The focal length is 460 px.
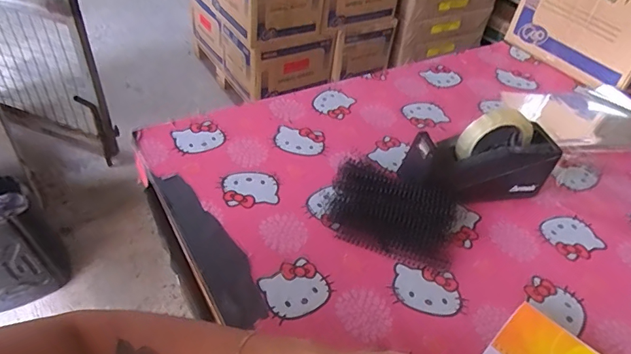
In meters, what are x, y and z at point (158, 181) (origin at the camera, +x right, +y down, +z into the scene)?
(-0.227, 0.007, 0.650)

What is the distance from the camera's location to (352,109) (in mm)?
850

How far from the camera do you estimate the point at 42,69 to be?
1980mm

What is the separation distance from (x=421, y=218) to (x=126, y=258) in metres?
1.338

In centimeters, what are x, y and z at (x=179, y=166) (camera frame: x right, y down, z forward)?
(-20.5, -1.6, 68.2)

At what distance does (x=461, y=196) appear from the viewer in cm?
65.0

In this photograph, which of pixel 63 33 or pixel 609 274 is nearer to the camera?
pixel 609 274

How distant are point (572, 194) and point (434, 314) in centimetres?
35.1

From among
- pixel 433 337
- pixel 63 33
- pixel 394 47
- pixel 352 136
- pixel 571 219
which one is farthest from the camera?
pixel 394 47

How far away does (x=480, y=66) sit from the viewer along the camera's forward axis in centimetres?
104.3

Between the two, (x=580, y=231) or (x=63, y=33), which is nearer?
(x=580, y=231)

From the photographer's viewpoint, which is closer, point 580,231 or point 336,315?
point 336,315

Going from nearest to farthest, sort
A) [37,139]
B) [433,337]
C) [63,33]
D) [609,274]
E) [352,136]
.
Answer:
[433,337] < [609,274] < [352,136] < [63,33] < [37,139]

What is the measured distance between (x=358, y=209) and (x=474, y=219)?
0.570 ft

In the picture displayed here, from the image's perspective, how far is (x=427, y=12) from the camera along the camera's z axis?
2494mm

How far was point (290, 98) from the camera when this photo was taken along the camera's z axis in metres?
0.851

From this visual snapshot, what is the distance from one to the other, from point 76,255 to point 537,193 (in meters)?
1.546

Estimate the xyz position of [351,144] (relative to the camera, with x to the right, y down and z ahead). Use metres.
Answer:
(0.059, -0.053, 0.767)

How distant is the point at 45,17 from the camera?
5.367 ft

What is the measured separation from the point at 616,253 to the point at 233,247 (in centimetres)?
53.0

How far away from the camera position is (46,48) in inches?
71.07

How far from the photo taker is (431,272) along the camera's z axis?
23.07 inches

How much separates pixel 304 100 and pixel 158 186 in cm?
32.4
